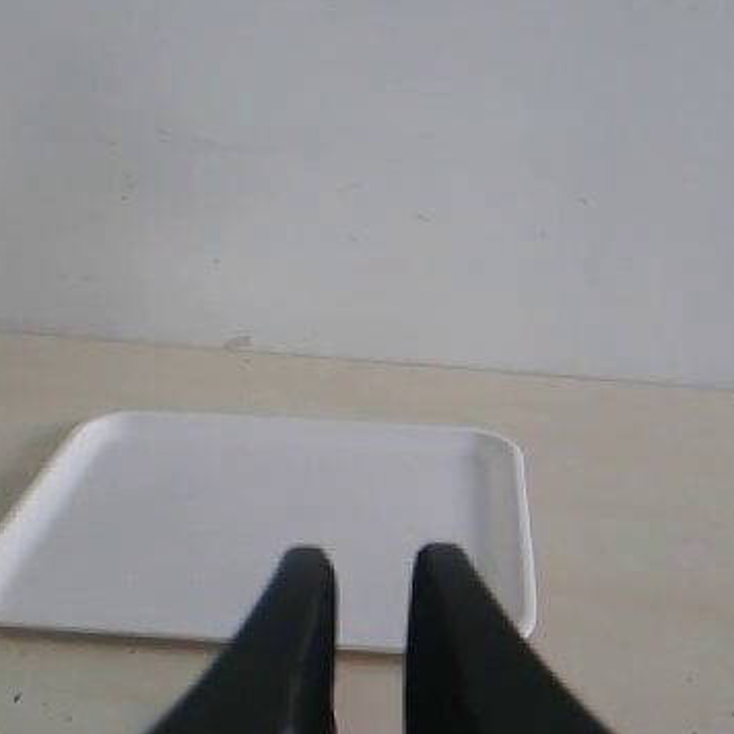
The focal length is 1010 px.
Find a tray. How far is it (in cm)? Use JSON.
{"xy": [159, 522], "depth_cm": 52.4}
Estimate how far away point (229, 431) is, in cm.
60.9
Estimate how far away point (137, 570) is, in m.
0.488
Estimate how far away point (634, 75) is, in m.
0.604
